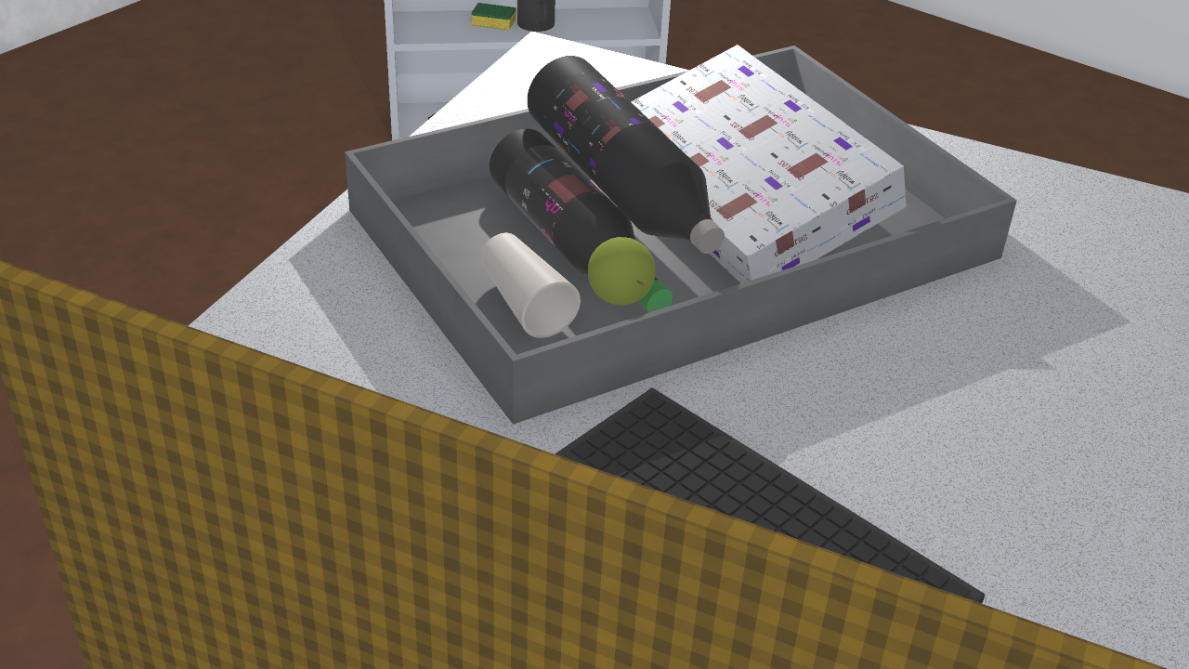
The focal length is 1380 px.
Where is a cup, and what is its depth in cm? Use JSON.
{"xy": [527, 281], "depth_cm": 134.2}
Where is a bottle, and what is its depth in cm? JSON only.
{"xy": [563, 203], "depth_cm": 143.7}
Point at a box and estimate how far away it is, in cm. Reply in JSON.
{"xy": [773, 163], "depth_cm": 148.6}
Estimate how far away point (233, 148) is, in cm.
322.6
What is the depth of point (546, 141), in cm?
152.9
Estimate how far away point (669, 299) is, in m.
1.364
